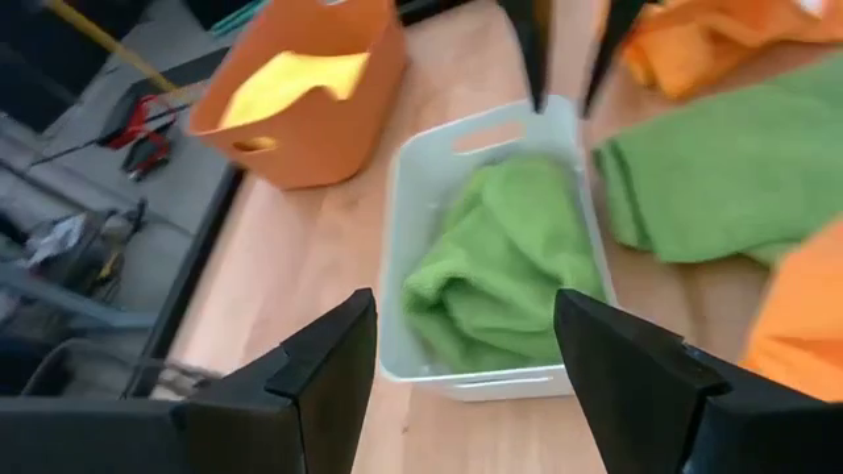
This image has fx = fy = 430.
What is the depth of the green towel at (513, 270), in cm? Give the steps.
Physical size: about 15.8 cm
Edges: (449, 366), (574, 180)
Size in pixels = sqrt((574 - 449)^2 + (366 - 180)^2) = 224 px
Depth = focal length * physical size / size in pixels = 430 * 15.8 / 224 = 30.3 cm
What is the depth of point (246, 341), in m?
0.424
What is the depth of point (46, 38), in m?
4.716
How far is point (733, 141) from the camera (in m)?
0.298
